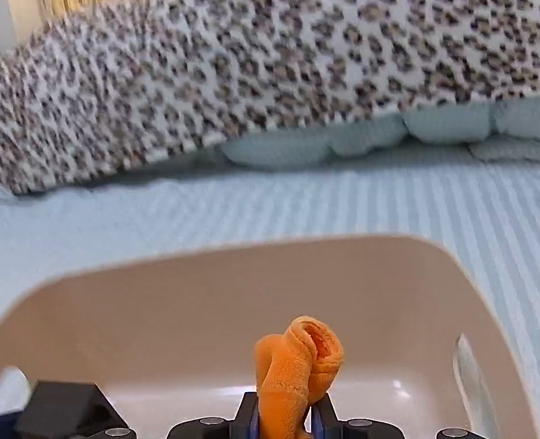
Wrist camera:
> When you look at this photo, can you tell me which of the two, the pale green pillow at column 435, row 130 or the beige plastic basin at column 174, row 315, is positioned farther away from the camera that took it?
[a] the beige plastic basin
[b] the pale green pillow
[b]
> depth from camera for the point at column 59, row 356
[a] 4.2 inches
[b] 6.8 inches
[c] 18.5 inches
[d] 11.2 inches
[d]
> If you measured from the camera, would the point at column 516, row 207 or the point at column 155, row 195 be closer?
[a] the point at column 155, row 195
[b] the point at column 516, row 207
[b]
